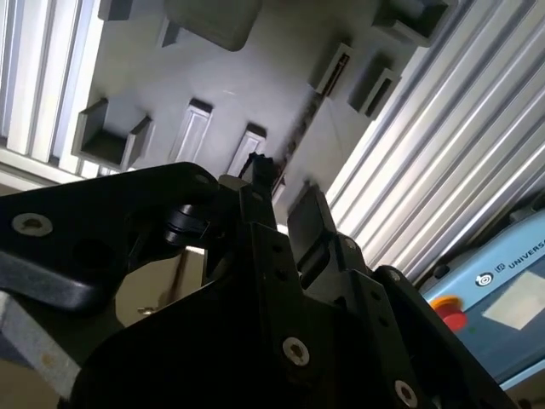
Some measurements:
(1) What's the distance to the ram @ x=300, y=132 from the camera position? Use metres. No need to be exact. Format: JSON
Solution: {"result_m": 0.27}
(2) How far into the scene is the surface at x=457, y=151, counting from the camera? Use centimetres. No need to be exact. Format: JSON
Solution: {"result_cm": 30}
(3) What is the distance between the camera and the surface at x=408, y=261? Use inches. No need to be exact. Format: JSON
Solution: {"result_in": 14}
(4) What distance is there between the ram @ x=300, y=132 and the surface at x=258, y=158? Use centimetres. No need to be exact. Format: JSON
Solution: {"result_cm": 13}
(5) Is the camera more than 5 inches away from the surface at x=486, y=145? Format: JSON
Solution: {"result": true}
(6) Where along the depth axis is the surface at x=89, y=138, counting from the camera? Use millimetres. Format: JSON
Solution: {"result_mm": 243}
